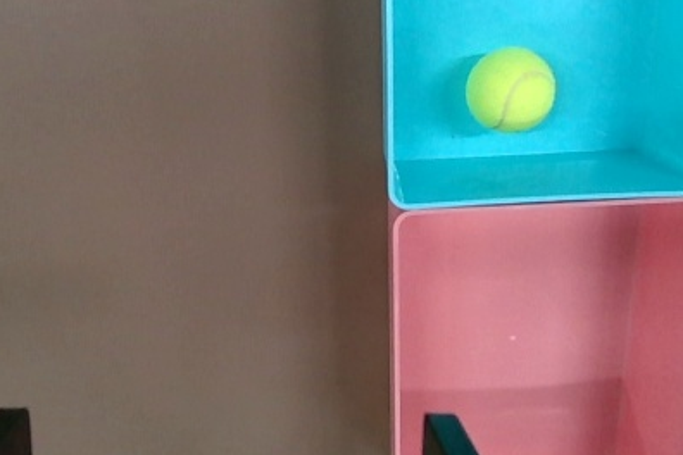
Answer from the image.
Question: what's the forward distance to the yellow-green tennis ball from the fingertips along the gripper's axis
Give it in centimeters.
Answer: 34.5

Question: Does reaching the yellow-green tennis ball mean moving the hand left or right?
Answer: right

